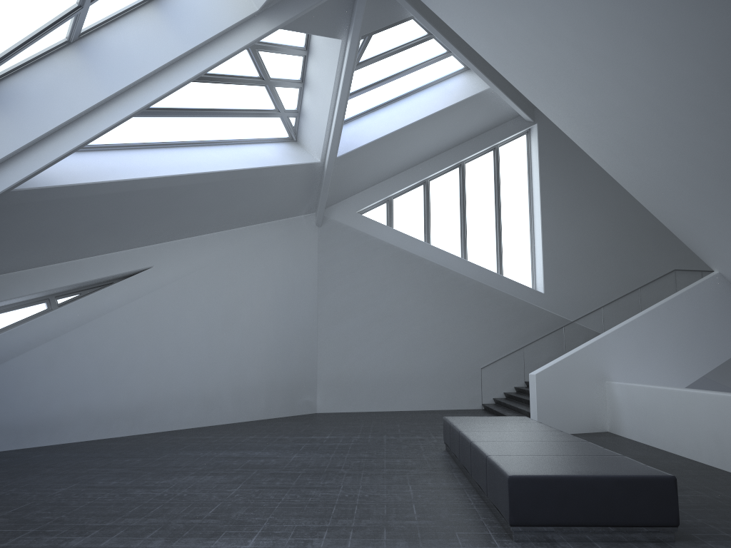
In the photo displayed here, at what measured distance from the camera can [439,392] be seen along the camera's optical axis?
19.6m

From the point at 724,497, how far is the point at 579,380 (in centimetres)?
636

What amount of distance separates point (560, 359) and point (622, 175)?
4481 mm

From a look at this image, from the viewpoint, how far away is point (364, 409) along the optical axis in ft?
62.2

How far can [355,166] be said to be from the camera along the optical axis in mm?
18622

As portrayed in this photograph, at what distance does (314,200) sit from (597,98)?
9.30 metres

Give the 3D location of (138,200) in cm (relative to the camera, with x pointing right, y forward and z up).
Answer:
(-469, 1305, 152)

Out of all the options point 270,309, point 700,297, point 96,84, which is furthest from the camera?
point 270,309

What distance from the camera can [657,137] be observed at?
11025 mm

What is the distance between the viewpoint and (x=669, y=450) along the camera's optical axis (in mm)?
10781

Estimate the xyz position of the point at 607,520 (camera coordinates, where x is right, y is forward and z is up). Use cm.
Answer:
(213, 556, -217)

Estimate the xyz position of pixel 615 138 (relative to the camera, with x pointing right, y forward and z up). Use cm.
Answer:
(495, 1253, 269)

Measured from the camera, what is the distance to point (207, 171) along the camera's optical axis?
46.4ft

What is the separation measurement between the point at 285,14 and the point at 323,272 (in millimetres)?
8572

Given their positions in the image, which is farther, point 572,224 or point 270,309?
point 572,224

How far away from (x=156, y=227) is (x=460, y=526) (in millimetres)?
10352

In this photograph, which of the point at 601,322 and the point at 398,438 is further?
the point at 601,322

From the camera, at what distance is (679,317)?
1501 cm

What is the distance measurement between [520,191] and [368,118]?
6.44 meters

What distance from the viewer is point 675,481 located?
558 centimetres

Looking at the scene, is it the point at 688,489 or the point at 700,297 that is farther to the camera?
the point at 700,297

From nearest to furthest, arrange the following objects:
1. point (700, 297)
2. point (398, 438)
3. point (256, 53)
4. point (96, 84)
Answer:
point (96, 84) → point (398, 438) → point (256, 53) → point (700, 297)

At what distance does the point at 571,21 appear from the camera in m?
9.49
